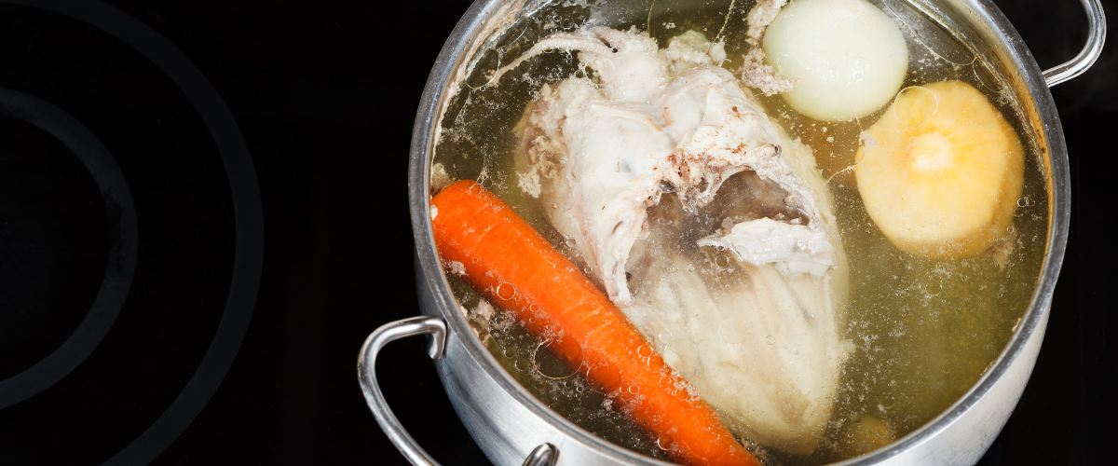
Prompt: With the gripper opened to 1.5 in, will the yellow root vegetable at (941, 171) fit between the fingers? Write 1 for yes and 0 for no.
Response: 0

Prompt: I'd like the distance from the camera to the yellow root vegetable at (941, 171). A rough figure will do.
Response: 13 in from the camera.

